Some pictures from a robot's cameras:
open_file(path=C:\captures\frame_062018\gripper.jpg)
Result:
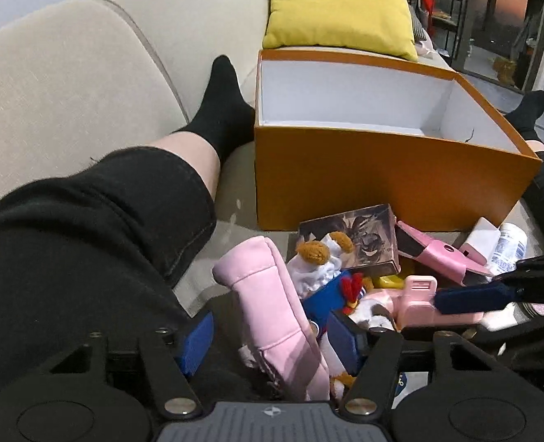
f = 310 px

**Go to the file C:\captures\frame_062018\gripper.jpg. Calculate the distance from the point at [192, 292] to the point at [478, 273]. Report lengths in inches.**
9.8 in.

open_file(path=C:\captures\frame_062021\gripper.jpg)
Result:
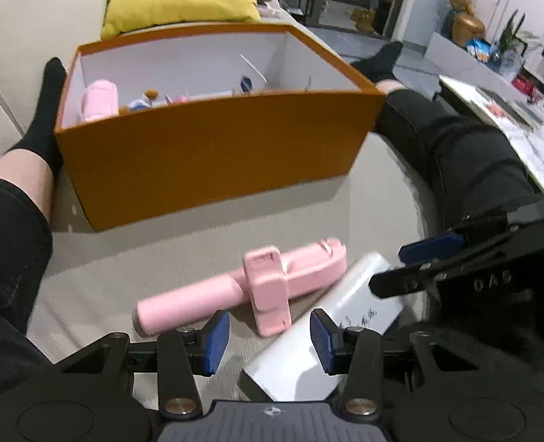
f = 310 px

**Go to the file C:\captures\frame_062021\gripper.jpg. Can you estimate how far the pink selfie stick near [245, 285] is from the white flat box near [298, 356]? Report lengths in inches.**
2.5 in.

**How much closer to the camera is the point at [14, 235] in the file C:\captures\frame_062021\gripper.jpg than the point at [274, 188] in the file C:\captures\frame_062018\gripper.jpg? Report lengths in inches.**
3.4 in.

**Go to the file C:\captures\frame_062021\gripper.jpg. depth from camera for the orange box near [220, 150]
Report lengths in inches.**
9.7 in.

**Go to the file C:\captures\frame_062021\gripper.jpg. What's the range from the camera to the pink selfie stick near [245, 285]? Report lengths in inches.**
8.6 in.

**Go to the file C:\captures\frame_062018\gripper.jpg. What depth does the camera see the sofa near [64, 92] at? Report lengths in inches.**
9.4 in.

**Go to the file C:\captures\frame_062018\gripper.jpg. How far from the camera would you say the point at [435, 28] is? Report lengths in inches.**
68.4 in.

